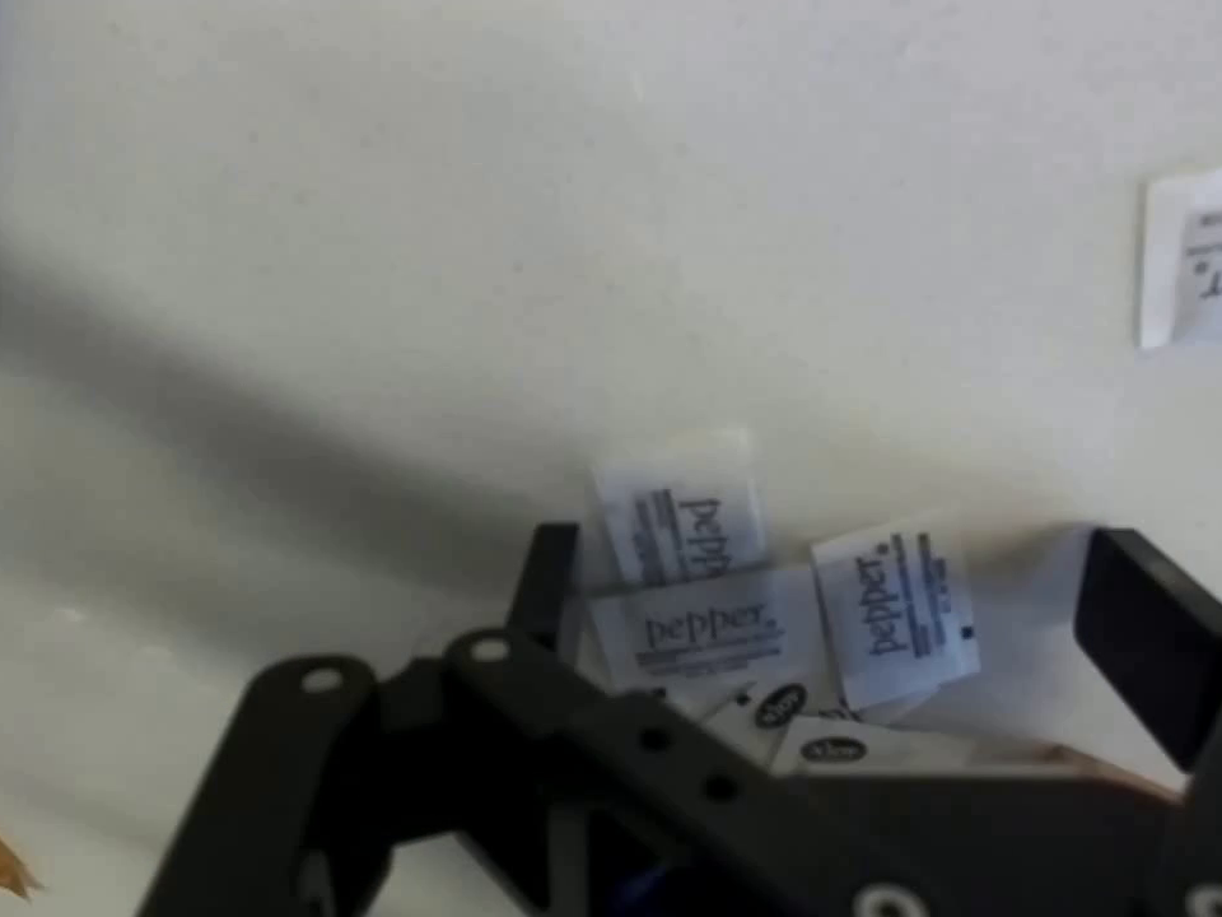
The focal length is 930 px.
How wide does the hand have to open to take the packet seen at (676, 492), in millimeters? 26
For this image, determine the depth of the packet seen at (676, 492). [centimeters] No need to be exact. 15
